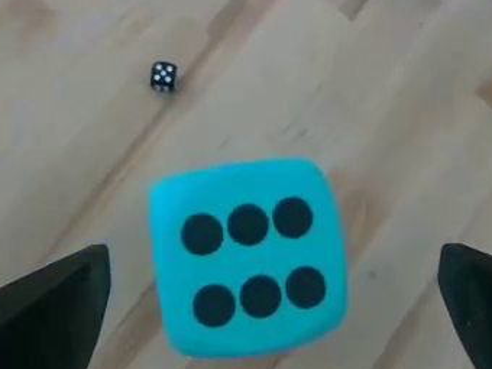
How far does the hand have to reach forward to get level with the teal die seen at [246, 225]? 0.076 meters.
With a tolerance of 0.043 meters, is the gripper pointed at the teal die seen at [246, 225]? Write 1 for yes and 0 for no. 1
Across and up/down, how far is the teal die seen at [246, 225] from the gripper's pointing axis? Left by 0.006 meters, then down by 0.027 meters.
